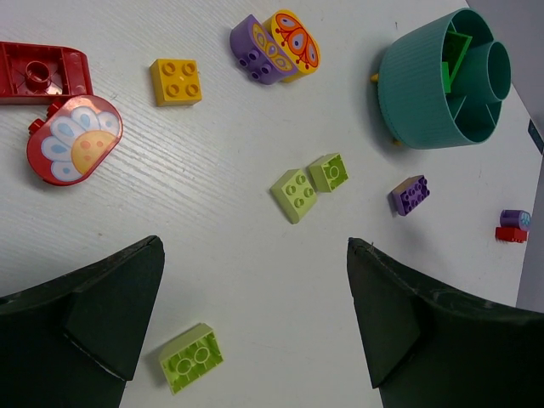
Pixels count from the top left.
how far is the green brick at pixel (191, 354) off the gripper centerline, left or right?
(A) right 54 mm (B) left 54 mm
B
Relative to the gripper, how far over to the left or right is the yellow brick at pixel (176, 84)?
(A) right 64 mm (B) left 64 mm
B
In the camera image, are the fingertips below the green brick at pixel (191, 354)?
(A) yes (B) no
B
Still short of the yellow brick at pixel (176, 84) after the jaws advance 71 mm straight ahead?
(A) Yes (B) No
A
